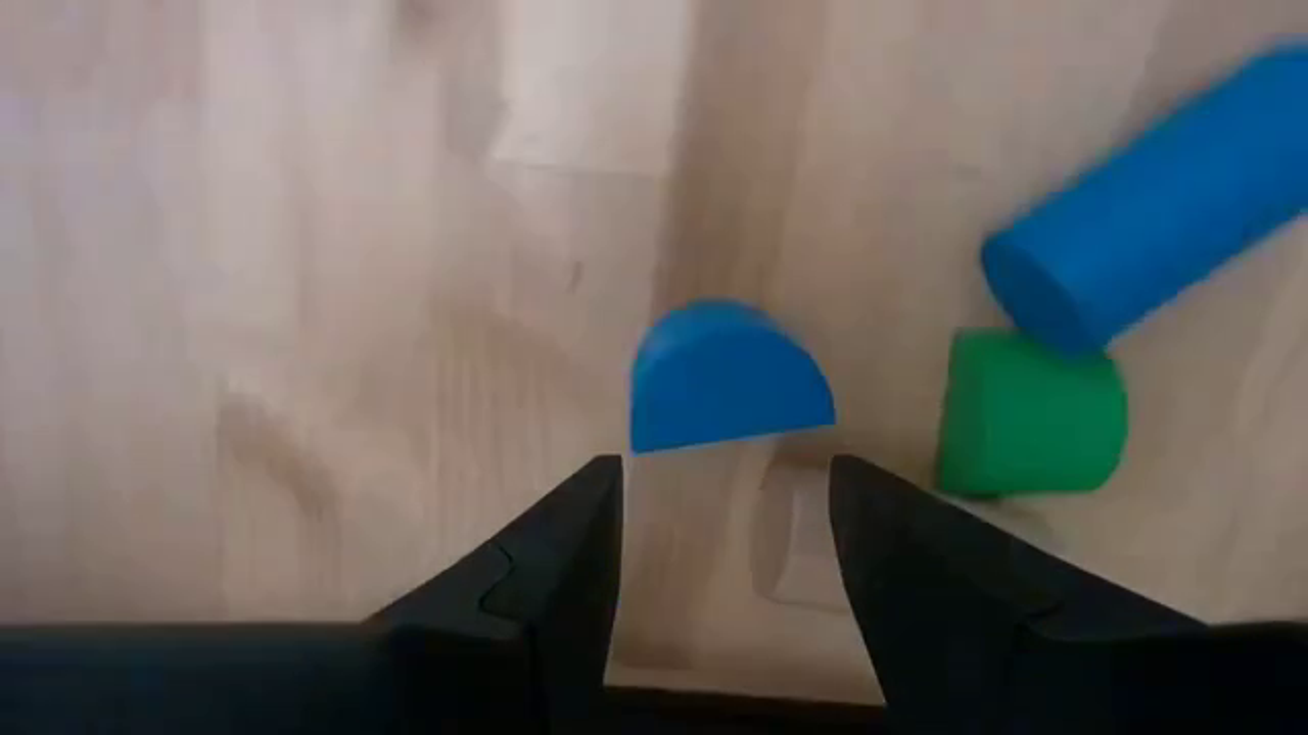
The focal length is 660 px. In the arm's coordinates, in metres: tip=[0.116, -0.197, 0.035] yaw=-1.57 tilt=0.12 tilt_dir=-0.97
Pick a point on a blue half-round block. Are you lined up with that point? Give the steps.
Blue half-round block: at (728, 384)
Where the gripper would land: (705, 450)
Error right in the image ≈ 0.004 m
Error up in the image ≈ 0.013 m
Image right, in the arm's axes = (cos(yaw), sin(yaw)) = (cos(-1.57), sin(-1.57)) = (0.001, -1.000)
Image up, in the arm's axes = (-sin(yaw), cos(yaw)) = (1.000, 0.001)
Move = error right · image right + error up · image up = 0.004 · (0.001, -1.000) + 0.013 · (1.000, 0.001) = (0.013, -0.004) m
New position = tip + move = (0.116, -0.197) + (0.013, -0.004) = (0.129, -0.201) m
Length of the move = √(0.013² + (-0.004)²) = 0.014 m
Lined up (within 0.02 m)? 0.014 < 0.02, so yes
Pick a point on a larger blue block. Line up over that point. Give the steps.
Larger blue block: at (1200, 186)
Where the gripper would land: (705, 450)
Error right in the image ≈ 0.088 m
Error up in the image ≈ 0.047 m
Image right, in the arm's axes = (cos(yaw), sin(yaw)) = (cos(-1.57), sin(-1.57)) = (0.001, -1.000)
Image up, in the arm's axes = (-sin(yaw), cos(yaw)) = (1.000, 0.001)
Move = error right · image right + error up · image up = 0.088 · (0.001, -1.000) + 0.047 · (1.000, 0.001) = (0.047, -0.088) m
New position = tip + move = (0.116, -0.197) + (0.047, -0.088) = (0.163, -0.285) m
Length of the move = √(0.047² + (-0.088)²) = 0.100 m
Lined up to begin with (within 0.02 m)? 0.100 ≥ 0.02, so no
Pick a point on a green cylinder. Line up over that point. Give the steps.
Green cylinder: at (1033, 421)
Where the gripper would land: (705, 450)
Error right in the image ≈ 0.069 m
Error up in the image ≈ 0.000 m
Image right, in the arm's axes = (cos(yaw), sin(yaw)) = (cos(-1.57), sin(-1.57)) = (0.001, -1.000)
Image up, in the arm's axes = (-sin(yaw), cos(yaw)) = (1.000, 0.001)
Move = error right · image right + error up · image up = 0.069 · (0.001, -1.000) + 0.000 · (1.000, 0.001) = (0.000, -0.069) m
New position = tip + move = (0.116, -0.197) + (0.000, -0.069) = (0.116, -0.266) m
Length of the move = √(0.000² + (-0.069)²) = 0.069 m
Lined up to begin with (within 0.02 m)? 0.069 ≥ 0.02, so no
